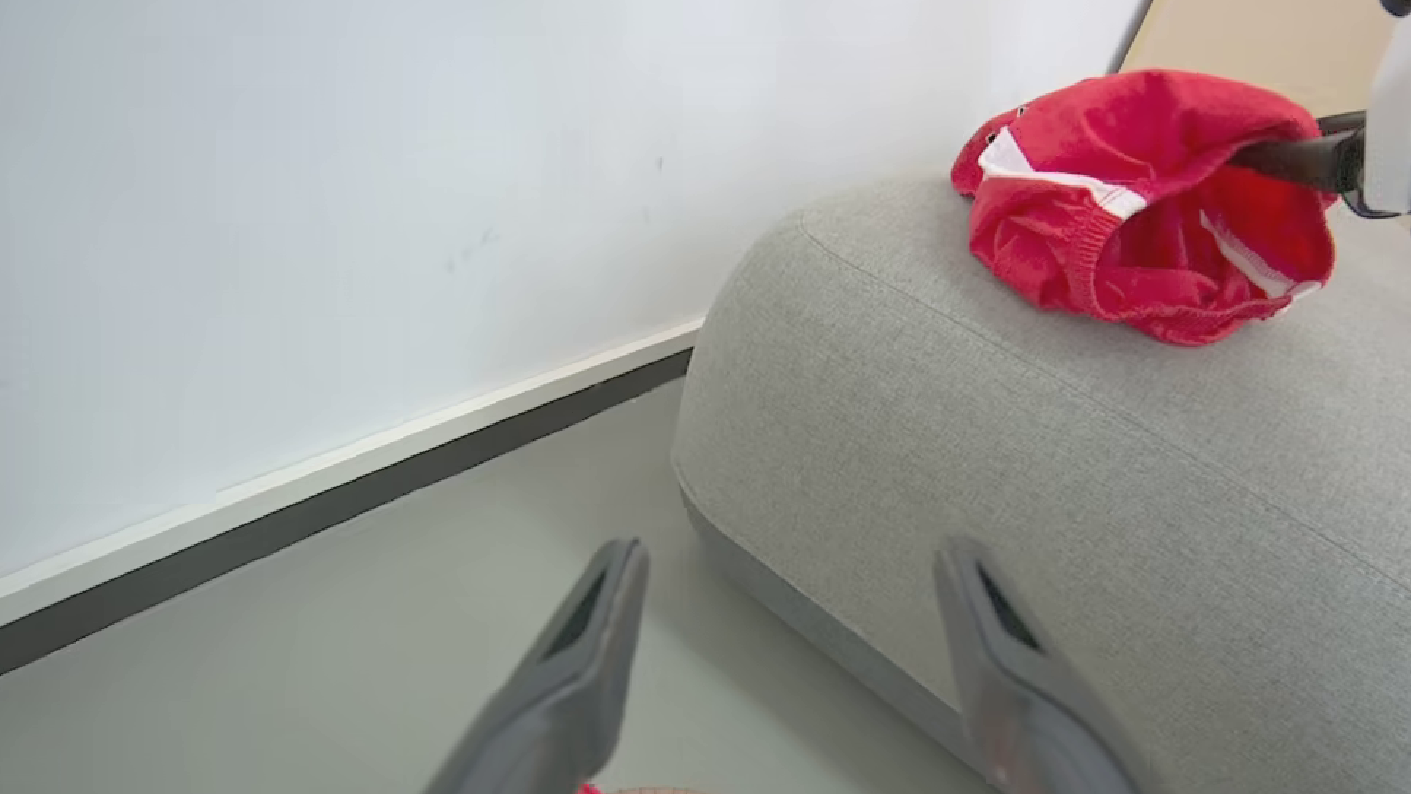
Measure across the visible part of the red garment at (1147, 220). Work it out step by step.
True size: about 14.7 cm
Edges: (1119, 75), (1172, 342)
Apparent size = sqrt((1172 - 1119)^2 + (342 - 75)^2) = 272 px
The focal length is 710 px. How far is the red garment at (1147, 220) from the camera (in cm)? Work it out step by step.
Distance = focal length * true size / apparent size = 710 * 14.7 / 272 = 38.4 cm
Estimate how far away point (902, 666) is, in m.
0.482
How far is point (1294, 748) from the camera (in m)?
0.348
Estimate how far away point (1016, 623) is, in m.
0.088
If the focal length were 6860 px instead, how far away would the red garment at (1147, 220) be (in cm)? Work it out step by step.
Distance = focal length * true size / apparent size = 6860 * 14.7 / 272 = 370.7 cm
